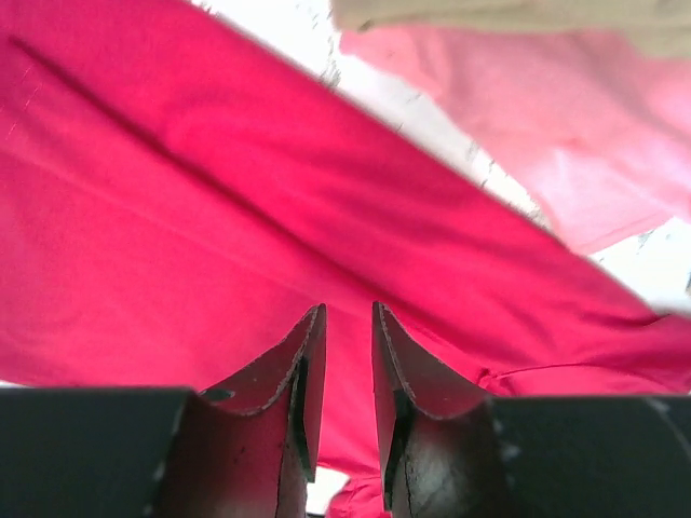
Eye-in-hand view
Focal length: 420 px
Input: depth of the red cloth at (195, 194)
Output: 241 millimetres
Input: quick check: the red cloth at (195, 194) left or right of the tool tip
Output: left
